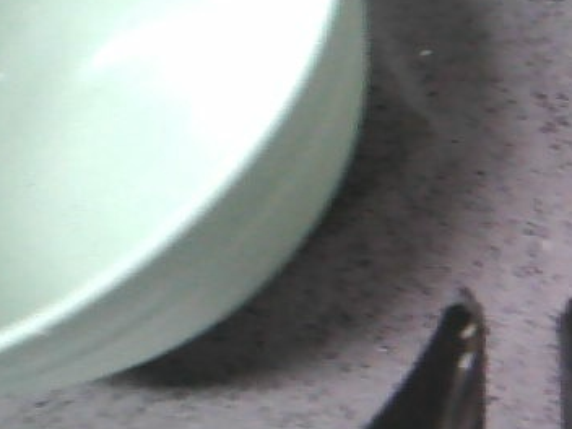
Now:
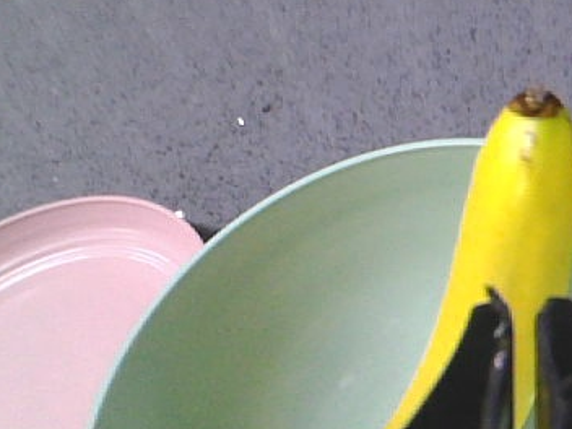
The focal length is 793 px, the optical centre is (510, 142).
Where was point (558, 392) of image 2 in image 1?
on the gripper
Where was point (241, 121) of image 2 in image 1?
out of view
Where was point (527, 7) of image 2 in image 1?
out of view
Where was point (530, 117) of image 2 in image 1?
out of view
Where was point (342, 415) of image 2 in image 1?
[7, 126]
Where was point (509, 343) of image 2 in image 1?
on the gripper
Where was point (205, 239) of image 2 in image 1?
out of view
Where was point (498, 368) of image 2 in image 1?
on the gripper
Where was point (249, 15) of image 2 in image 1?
out of view
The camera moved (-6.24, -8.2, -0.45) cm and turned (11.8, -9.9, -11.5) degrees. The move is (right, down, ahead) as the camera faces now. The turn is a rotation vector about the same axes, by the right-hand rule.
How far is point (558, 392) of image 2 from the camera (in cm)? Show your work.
In image 1: it moves with the camera, so can't triangulate
Depth by eye ≈ 8.6 cm
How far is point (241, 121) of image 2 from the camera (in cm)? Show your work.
In image 1: out of view, so can't triangulate
Depth by eye ≈ 50.1 cm
